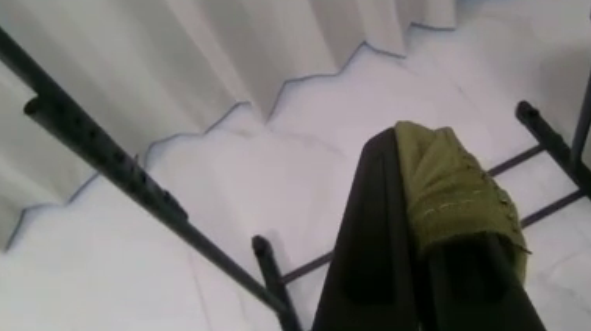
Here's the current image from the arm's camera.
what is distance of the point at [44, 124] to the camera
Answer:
21.9 in, roughly.
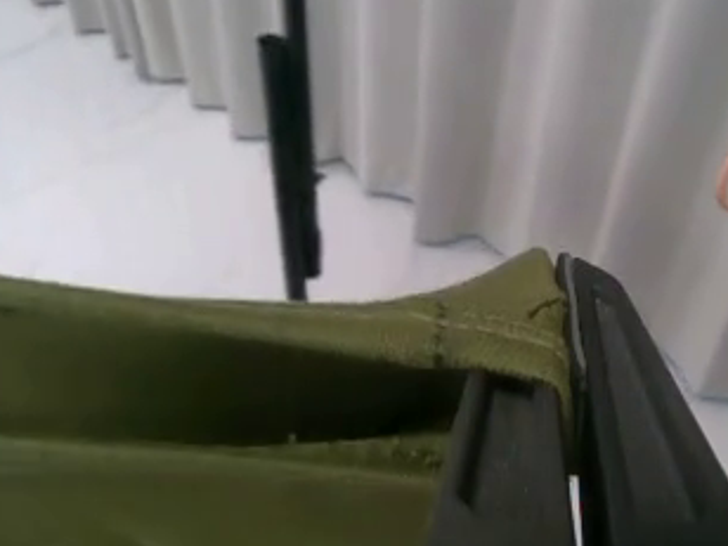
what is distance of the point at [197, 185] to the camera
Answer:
70.0 in, roughly.
